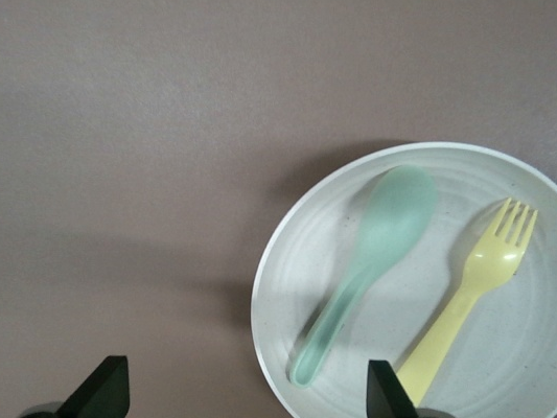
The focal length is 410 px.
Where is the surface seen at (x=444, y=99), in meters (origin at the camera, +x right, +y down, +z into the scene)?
(0.096, -0.063, 0.237)

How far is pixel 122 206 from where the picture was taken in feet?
0.831

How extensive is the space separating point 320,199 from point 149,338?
14.7 cm

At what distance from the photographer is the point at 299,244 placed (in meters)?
0.247

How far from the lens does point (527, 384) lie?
0.250 metres

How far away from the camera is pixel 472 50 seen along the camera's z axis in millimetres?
232

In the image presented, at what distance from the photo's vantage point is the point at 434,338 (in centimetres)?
24.9

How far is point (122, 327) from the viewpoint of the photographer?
0.266 meters

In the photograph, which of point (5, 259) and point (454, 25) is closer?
point (454, 25)

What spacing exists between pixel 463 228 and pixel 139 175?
0.201 meters

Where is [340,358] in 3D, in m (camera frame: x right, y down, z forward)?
(0.040, 0.098, 0.261)

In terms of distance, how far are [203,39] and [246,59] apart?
0.027m

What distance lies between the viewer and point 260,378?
26.9 centimetres

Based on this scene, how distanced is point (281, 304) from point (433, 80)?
0.160m

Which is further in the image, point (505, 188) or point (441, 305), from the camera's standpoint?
point (441, 305)

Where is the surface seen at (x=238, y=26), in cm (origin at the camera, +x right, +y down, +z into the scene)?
(-2.3, -10.4, 23.5)

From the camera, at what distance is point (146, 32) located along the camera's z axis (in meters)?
0.237

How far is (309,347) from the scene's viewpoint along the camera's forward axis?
251mm

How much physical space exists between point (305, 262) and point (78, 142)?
0.158m

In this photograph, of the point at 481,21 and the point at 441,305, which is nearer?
the point at 481,21

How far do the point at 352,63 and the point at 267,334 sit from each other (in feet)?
0.554
